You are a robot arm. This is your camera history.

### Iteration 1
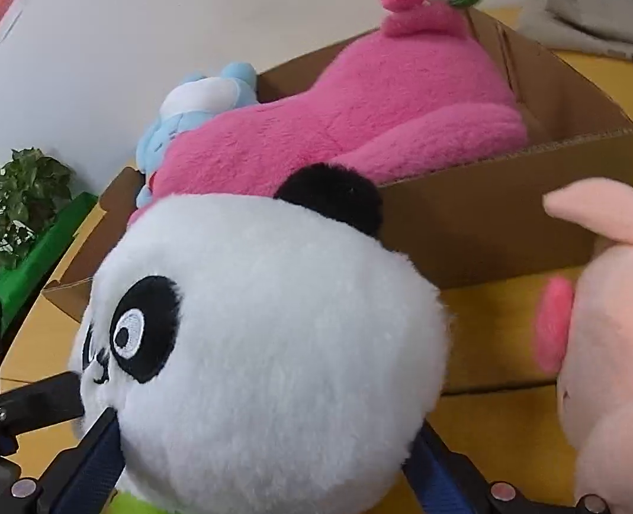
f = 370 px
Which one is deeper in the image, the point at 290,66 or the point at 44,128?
the point at 44,128

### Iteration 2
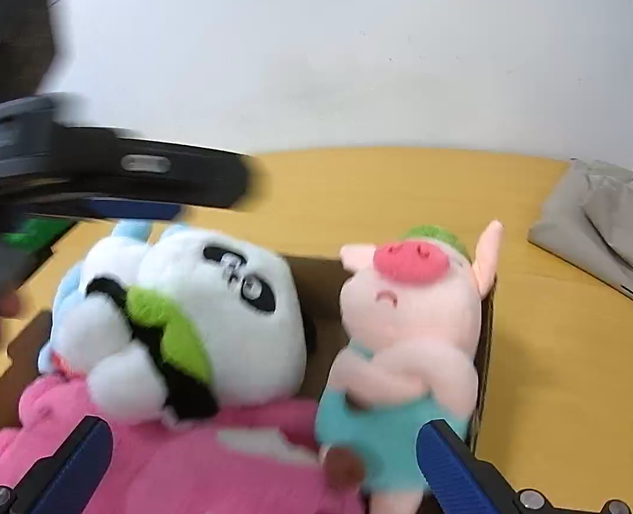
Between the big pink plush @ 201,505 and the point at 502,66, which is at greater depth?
the point at 502,66
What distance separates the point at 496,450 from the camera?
25.1 centimetres
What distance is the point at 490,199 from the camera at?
56.0 centimetres
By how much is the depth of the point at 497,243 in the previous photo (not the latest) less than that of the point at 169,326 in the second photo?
3.8 centimetres
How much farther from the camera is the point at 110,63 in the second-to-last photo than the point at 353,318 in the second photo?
60.6 centimetres
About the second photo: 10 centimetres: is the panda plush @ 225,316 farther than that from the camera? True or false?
true
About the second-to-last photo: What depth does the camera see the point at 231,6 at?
71.6 centimetres
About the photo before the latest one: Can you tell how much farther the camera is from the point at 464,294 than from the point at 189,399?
11.9 centimetres
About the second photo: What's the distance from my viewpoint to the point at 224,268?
26.6 centimetres
